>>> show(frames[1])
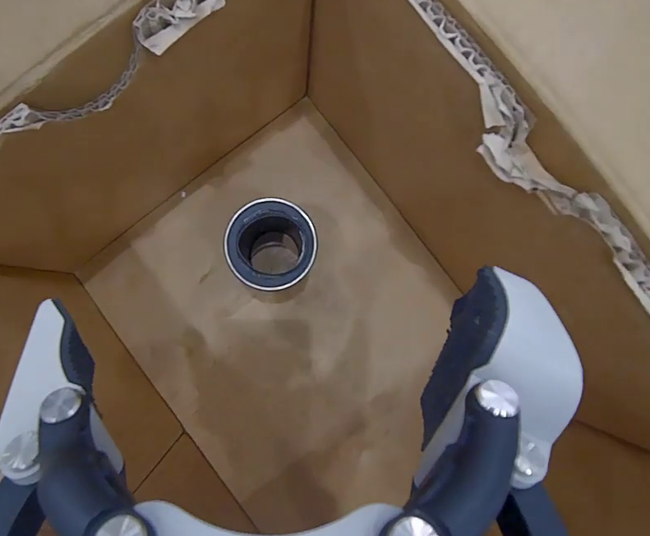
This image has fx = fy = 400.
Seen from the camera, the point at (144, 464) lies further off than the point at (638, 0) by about 7 centimeters.
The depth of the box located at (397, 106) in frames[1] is 20 centimeters.
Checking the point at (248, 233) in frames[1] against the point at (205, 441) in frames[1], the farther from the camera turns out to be the point at (205, 441) in frames[1].
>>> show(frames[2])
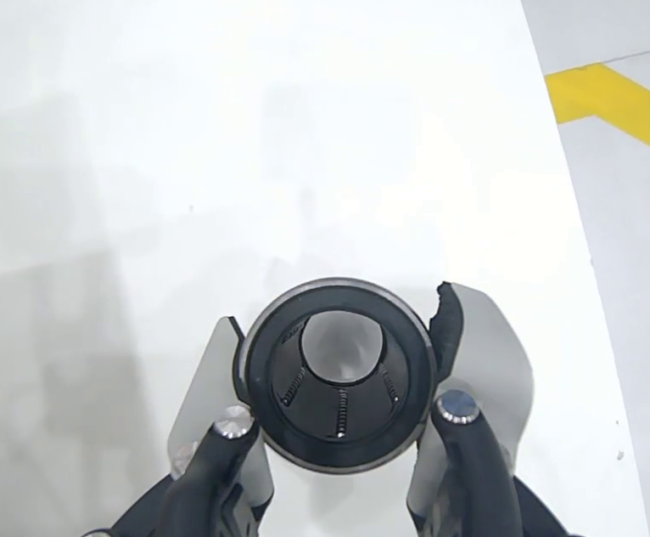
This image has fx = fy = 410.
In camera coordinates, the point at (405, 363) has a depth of 10 centimeters.
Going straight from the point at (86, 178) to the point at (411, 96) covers 15 centimeters.
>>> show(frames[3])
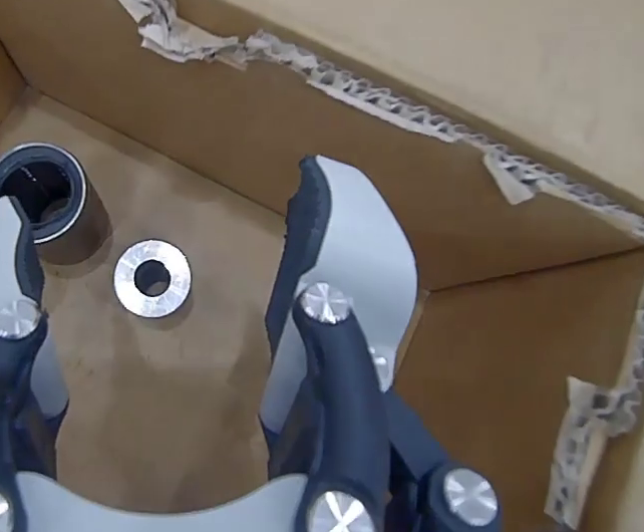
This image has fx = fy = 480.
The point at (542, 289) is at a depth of 22 centimeters.
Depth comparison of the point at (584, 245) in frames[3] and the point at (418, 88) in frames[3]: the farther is the point at (584, 245) in frames[3].
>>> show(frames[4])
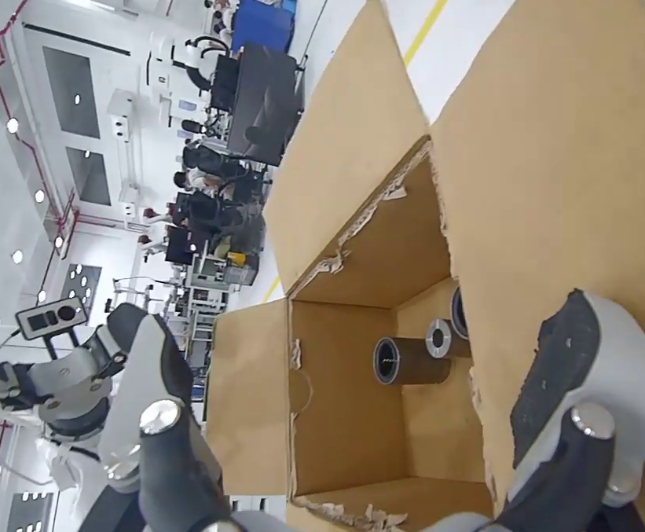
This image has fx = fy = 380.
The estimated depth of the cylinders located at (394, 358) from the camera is 38 centimeters.
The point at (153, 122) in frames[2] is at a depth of 20 centimeters.
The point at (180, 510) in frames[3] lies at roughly 26 centimeters from the camera.
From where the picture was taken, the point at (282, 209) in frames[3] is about 28 centimeters away.
